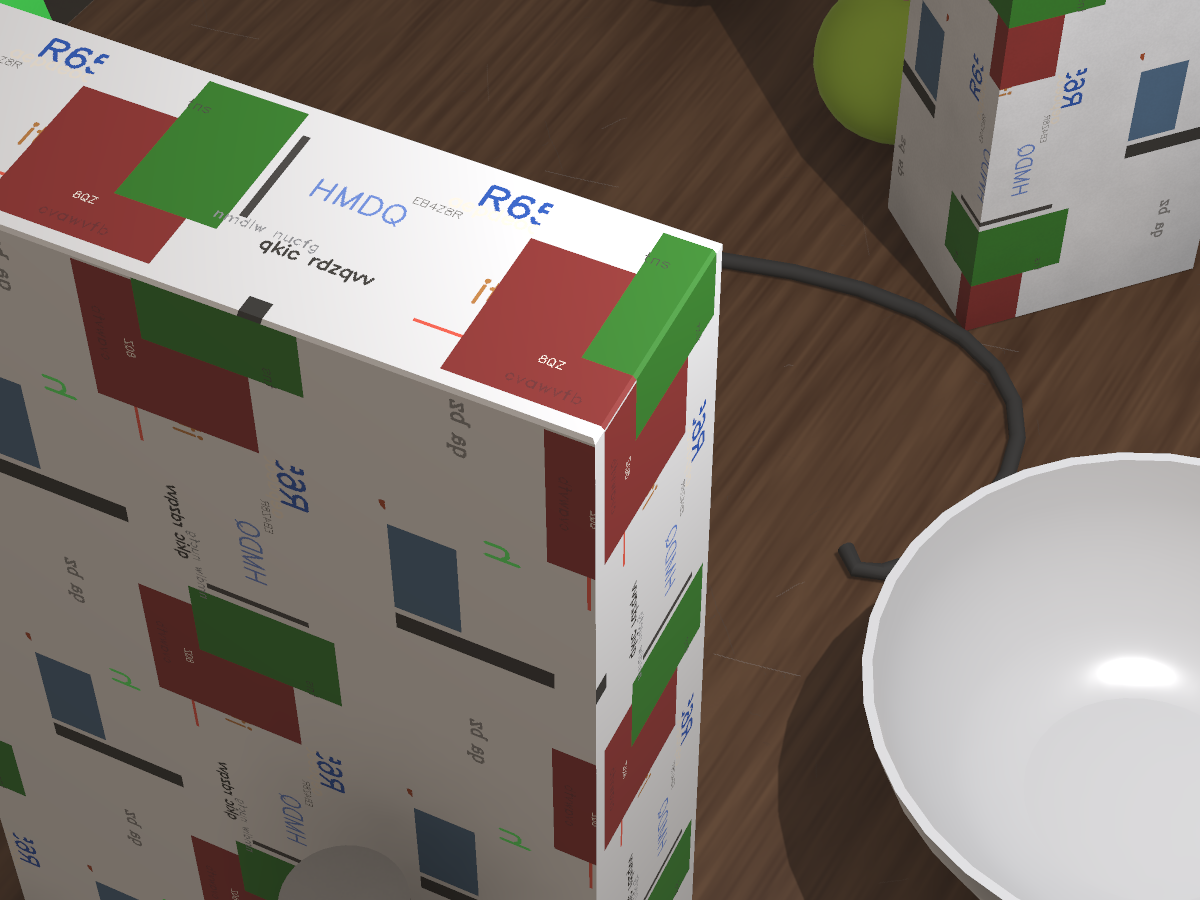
[request] I'd like the distance from the camera to point (57, 216). Measure in millimetres. No need to be exact.
[reply] 546
[request] What depth does the camera see point (588, 310) at (millimetres)? No need to be exact.
[reply] 529
[request] Checking: how far is point (351, 715) from my camera right now (millimetres)? No need to be exact.
[reply] 619
[request] Point (1157, 754) — depth (millimetres)? No need to be exact.
[reply] 825
[request] From this vantage point, how far off is point (210, 541) (millimetres)? No need to be exact.
[reply] 593
[request] Based on this photo, what's the distance between point (351, 715) and point (1147, 438) (millimetres)? No need to be exact.
[reply] 384
[request] Given point (543, 242) and point (1147, 438), return the one farther from the camera.
[reply] point (1147, 438)
[request] Estimate how far point (1157, 754) lies from point (57, 216) in the physical scene. Measure in millimetres. No need to be exact.
[reply] 416
